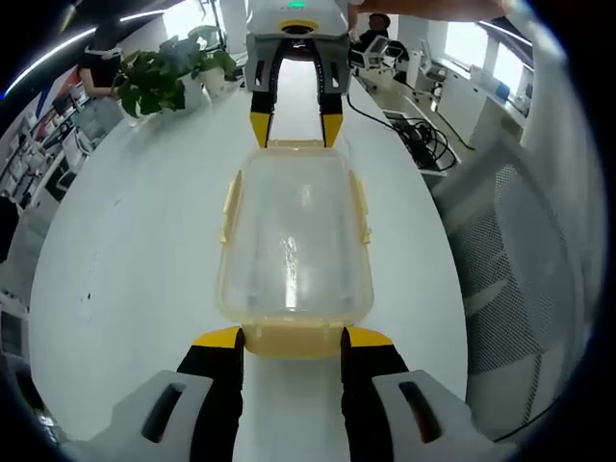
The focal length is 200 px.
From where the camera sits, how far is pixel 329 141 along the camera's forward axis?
0.201m

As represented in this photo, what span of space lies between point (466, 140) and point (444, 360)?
8.589 ft

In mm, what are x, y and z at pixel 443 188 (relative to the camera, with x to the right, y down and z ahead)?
(220, -70, 259)

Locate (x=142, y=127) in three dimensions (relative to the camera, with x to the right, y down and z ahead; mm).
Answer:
(-592, -390, 500)

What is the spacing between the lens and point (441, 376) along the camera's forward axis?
0.485 ft

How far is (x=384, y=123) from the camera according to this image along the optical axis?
0.373m

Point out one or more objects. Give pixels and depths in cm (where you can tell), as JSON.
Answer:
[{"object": "white table", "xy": [144, 250], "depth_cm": 24.4}, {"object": "yellow latch", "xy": [232, 207]}, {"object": "clear plastic food container", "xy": [295, 245]}, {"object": "potted plant", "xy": [168, 72]}]

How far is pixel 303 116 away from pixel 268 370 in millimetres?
451

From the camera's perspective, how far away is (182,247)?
0.245 m

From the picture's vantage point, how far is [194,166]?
1.082ft

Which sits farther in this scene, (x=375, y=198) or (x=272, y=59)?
(x=375, y=198)

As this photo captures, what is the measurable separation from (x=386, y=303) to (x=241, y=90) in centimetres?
69.2

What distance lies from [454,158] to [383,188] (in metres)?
0.338

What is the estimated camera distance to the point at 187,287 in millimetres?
217

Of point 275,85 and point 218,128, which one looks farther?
point 218,128

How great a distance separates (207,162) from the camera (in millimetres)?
333

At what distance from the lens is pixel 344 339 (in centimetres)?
10.0
